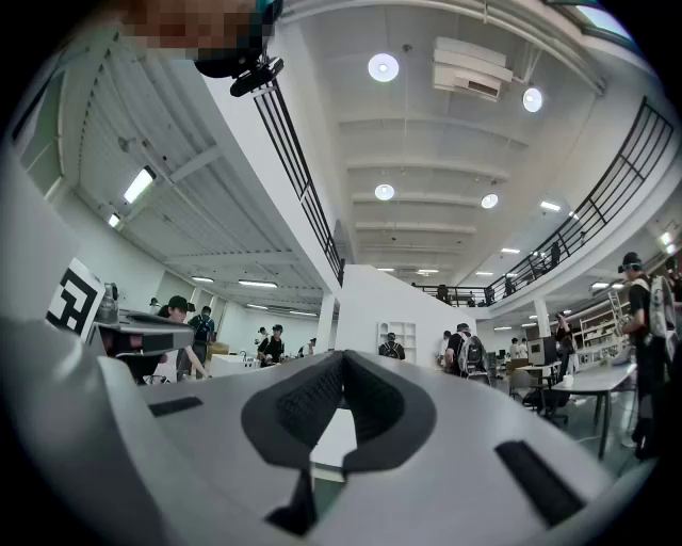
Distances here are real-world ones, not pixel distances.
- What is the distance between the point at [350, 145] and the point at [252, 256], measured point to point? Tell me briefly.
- About 430 centimeters.
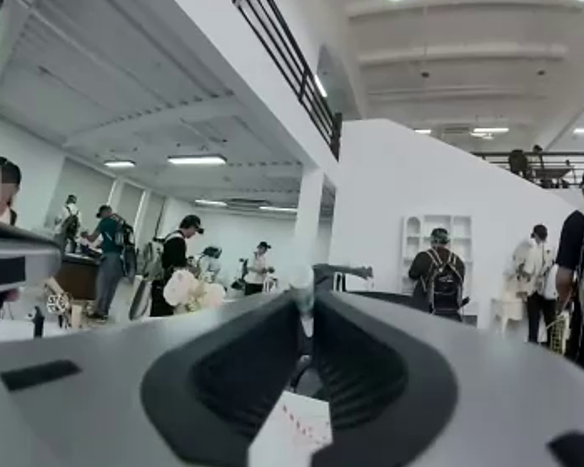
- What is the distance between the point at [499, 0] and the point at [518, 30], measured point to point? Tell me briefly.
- About 122 centimeters.
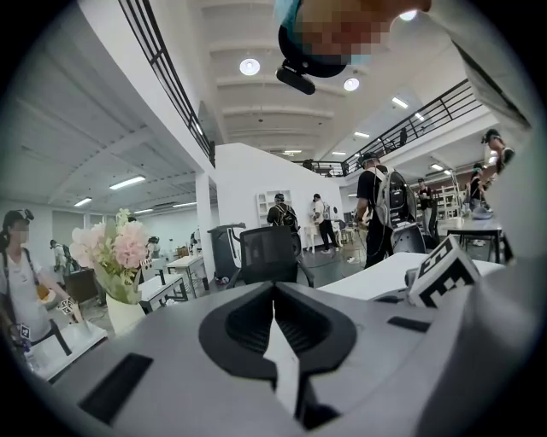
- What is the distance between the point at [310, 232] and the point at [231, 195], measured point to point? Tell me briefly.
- About 268 centimeters.
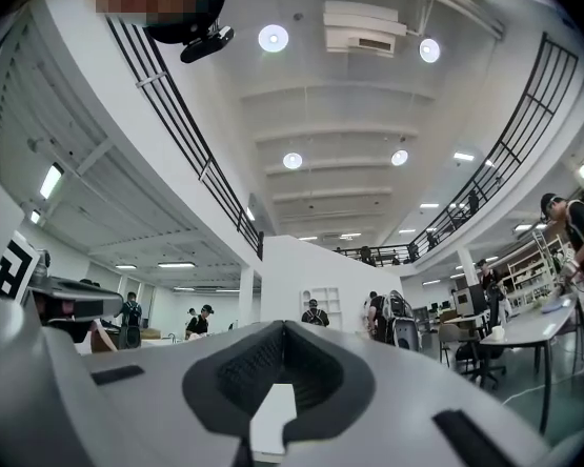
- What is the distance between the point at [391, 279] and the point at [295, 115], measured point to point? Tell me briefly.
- About 577 centimeters.
